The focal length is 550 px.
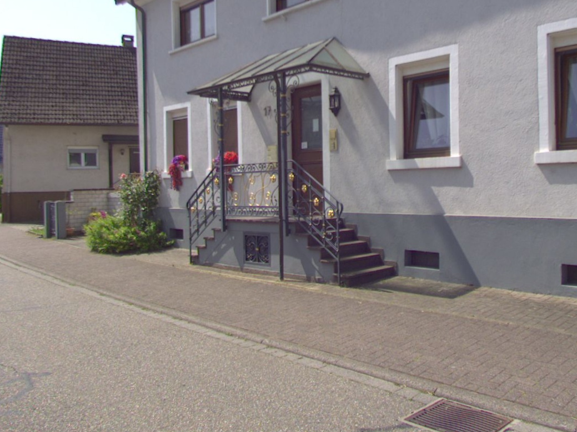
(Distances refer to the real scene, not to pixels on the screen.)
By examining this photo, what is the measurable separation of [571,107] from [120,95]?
25714mm

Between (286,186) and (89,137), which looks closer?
(286,186)

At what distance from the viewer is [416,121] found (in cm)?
828

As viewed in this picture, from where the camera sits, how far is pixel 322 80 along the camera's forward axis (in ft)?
29.8

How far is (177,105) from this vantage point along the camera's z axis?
41.3 feet

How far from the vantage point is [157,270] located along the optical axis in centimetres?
1004

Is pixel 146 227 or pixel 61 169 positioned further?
pixel 61 169

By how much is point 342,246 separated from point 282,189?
4.10ft

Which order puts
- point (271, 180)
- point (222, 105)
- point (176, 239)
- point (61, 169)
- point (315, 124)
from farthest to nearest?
point (61, 169) > point (176, 239) > point (222, 105) > point (315, 124) > point (271, 180)

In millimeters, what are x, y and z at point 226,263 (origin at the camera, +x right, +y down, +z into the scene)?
(-1038, 773, 9608)

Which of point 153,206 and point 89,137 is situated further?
point 89,137

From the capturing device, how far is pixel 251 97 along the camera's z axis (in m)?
10.5

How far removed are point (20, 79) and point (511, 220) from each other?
2696 cm

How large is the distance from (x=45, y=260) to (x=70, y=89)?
18283mm

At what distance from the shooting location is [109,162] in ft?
91.0

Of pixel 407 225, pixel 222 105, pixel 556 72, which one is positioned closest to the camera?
pixel 556 72

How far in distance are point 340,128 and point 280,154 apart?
1508 millimetres

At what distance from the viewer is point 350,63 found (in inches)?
338

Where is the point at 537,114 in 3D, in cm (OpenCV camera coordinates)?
(302, -120, 648)

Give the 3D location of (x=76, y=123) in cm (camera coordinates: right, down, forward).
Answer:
(-975, -419, 2623)

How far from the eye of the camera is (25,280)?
32.7 feet

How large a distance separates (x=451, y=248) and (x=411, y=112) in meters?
2.17

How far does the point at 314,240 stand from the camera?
8.10 m
